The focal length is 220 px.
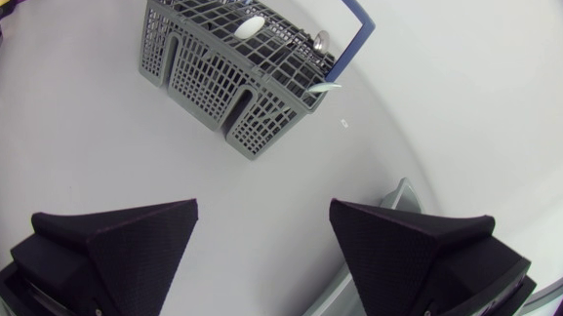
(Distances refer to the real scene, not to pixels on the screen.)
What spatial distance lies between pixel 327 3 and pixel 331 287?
30.76 inches

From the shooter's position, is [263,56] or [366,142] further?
[366,142]

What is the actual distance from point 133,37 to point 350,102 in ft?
1.570

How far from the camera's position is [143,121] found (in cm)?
22.5

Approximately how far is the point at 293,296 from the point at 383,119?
52.2cm

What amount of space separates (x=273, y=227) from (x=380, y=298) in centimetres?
20.9

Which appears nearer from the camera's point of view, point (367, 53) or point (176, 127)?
point (176, 127)

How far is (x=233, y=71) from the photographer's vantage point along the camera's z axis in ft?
0.657

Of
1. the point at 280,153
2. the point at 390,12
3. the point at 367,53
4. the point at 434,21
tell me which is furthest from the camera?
the point at 367,53

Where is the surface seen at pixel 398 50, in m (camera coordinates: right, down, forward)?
(0.351, -0.310, 0.532)

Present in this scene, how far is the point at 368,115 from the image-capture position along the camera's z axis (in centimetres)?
53.3

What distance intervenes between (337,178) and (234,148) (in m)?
0.178

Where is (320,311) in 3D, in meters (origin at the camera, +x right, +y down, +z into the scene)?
(0.046, 0.169, 0.200)

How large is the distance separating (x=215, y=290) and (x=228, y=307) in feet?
0.083

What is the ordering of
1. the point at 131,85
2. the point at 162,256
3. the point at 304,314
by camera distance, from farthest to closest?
the point at 131,85
the point at 304,314
the point at 162,256

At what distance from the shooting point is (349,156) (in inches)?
16.04

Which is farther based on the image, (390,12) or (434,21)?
(390,12)

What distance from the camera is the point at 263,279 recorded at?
22.5cm

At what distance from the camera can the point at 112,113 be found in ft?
0.671

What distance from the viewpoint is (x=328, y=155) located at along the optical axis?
374mm

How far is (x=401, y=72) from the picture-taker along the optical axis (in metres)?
0.554

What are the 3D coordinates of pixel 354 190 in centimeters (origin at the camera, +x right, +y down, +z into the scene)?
(12.9, 5.8, 37.4)

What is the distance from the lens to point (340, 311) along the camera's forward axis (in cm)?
25.0
